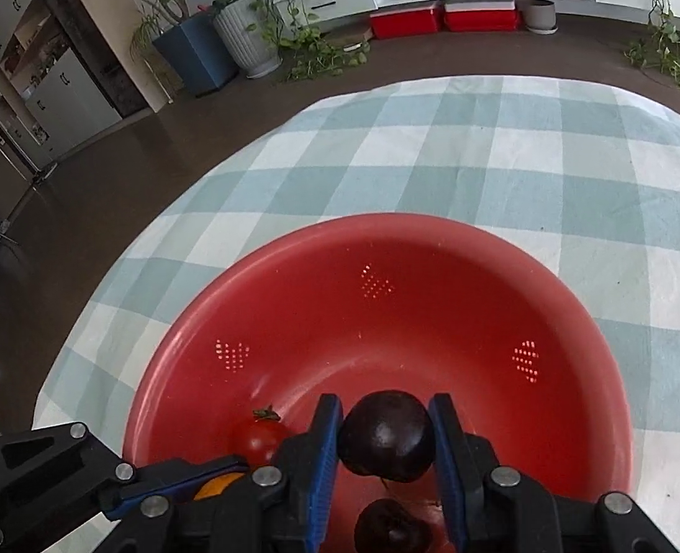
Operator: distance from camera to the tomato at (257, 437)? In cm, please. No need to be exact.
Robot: It's roughly 16 centimetres from the lens.
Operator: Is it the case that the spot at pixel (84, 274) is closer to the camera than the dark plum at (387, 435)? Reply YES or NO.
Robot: NO.
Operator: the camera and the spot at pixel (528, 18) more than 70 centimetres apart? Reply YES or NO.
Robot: YES.
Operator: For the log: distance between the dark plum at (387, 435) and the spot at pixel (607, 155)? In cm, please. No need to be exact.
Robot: They're about 25 centimetres apart.
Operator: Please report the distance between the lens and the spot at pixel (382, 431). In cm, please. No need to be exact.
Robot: Around 10 centimetres.
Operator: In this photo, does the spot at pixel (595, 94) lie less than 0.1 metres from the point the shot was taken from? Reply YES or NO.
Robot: NO.
